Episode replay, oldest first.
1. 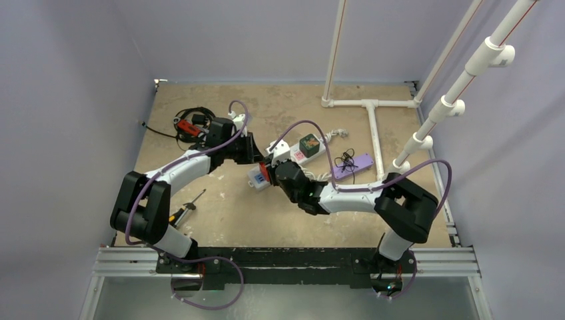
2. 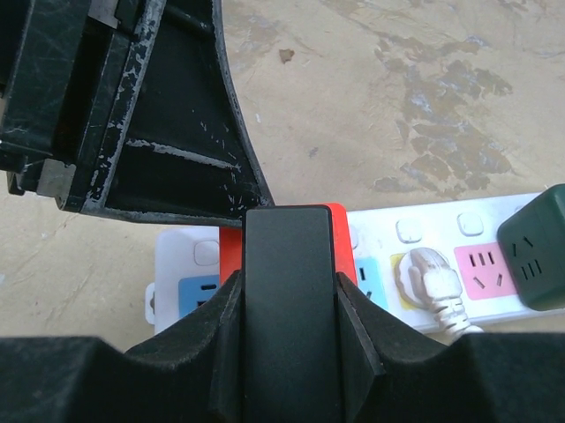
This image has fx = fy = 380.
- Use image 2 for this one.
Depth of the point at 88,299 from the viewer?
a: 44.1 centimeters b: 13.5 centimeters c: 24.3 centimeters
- c
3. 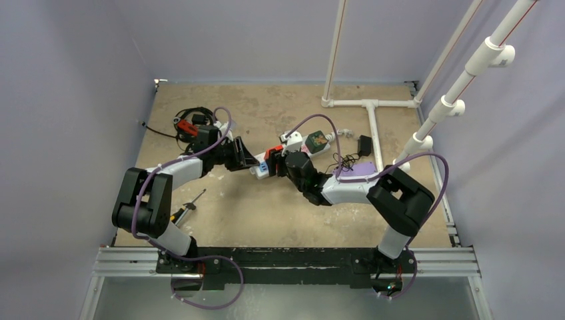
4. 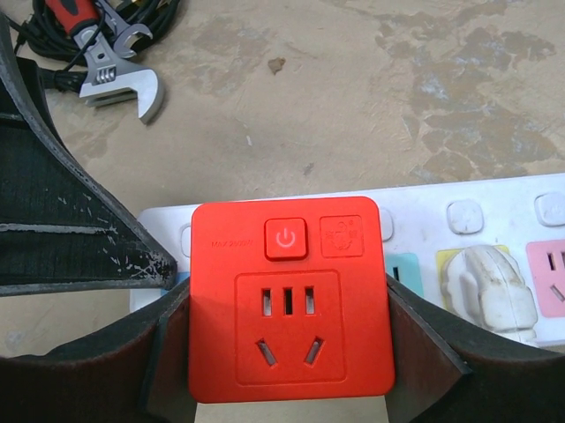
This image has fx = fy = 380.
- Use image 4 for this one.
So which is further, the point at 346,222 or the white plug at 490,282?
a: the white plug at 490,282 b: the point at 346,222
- a
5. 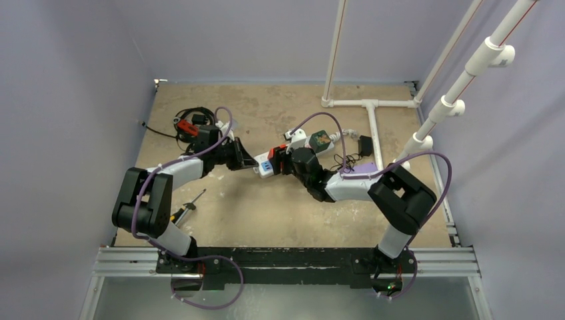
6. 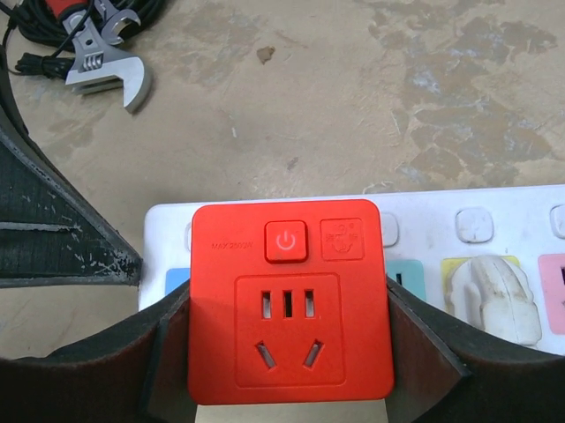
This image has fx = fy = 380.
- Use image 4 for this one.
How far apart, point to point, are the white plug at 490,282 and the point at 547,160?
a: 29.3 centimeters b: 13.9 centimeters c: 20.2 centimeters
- b
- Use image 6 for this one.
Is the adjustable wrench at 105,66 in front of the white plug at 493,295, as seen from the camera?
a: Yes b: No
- b
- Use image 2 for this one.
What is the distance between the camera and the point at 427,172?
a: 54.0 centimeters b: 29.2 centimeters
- b
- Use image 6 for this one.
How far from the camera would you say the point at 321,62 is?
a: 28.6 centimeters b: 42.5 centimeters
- a
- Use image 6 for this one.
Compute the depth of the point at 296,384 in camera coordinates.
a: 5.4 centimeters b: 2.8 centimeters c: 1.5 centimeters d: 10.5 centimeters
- d
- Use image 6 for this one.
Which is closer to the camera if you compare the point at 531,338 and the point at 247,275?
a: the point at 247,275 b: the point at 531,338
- a
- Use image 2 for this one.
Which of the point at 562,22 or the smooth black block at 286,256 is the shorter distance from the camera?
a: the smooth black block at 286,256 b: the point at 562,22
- a
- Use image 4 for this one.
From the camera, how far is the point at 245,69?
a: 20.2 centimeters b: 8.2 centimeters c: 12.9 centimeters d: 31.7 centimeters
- d
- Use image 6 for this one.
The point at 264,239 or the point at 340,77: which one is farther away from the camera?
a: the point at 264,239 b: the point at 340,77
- b
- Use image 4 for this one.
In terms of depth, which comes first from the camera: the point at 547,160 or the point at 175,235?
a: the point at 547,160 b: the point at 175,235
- b
